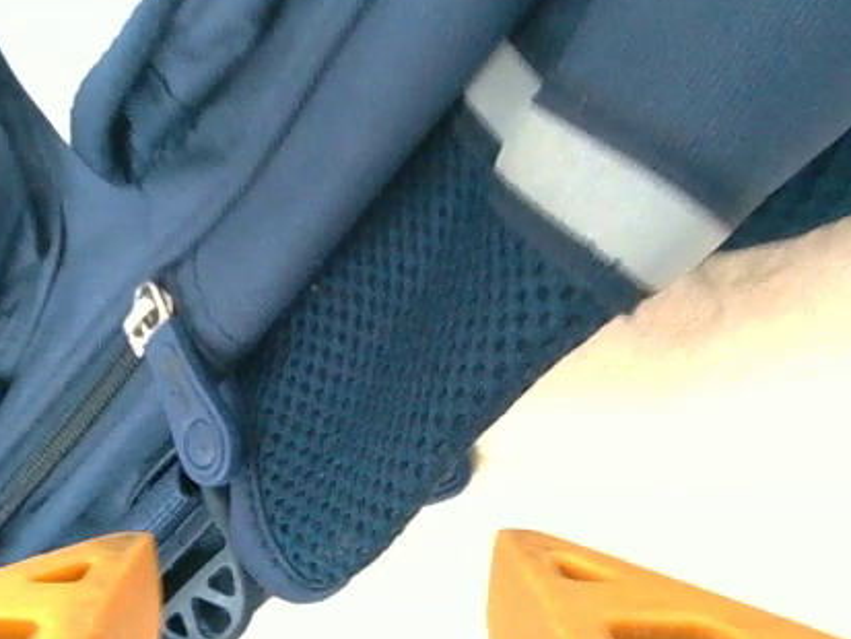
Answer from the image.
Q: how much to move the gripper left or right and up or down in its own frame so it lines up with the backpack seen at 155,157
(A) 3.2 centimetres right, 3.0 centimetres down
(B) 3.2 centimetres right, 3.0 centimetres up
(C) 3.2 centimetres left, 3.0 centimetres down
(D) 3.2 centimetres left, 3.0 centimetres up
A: (D)
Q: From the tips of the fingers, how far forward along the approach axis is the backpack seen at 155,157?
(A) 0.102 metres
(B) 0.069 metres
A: (B)
